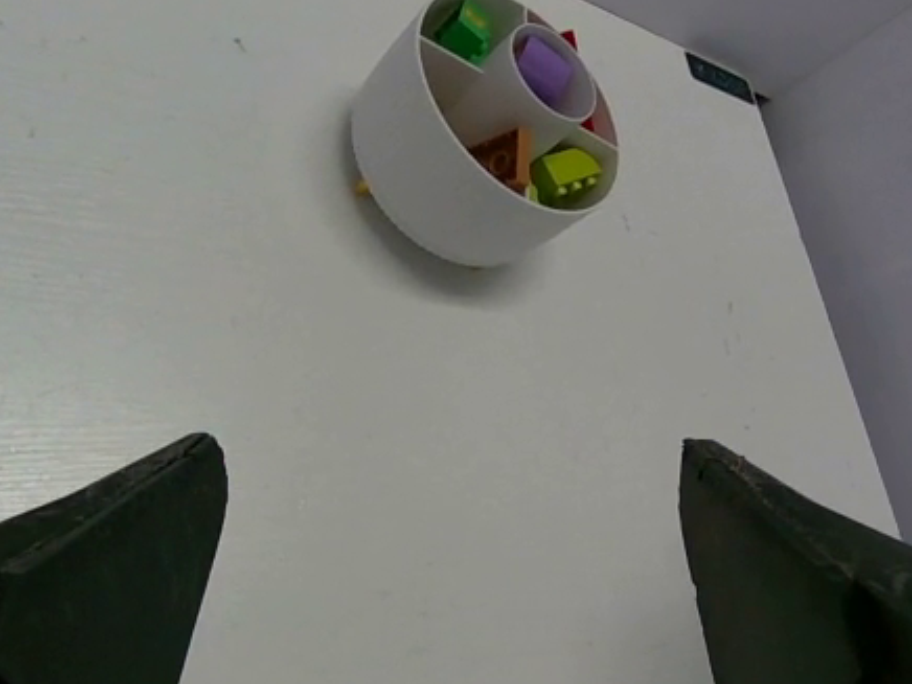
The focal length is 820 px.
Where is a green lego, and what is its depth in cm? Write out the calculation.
Position in the image: (561, 176)
Opposite edges: (549, 154), (578, 195)
Size in pixels = √((578 - 549)² + (195 - 154)²) = 50 px
True size ≈ 3.1 cm
Depth = focal length × true size / size in pixels = 820 × 3.1 / 50 = 50.8 cm
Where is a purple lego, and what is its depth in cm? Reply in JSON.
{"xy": [546, 72], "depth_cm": 46.7}
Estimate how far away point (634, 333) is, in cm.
60.7
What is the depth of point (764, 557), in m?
0.104
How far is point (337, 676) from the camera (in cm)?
38.1
